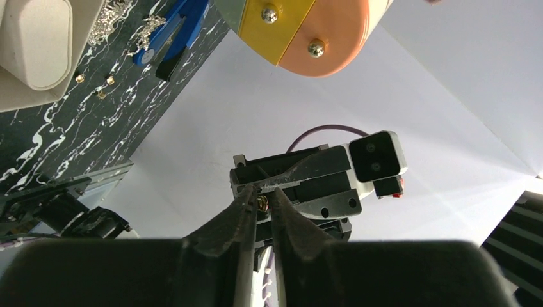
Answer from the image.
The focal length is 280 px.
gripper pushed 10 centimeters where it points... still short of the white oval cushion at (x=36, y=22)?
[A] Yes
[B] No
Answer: [B]
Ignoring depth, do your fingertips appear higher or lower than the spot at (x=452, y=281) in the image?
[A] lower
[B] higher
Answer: [B]
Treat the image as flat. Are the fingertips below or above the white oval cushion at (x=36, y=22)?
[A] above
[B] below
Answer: [B]
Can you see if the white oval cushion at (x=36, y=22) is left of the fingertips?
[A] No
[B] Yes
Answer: [B]
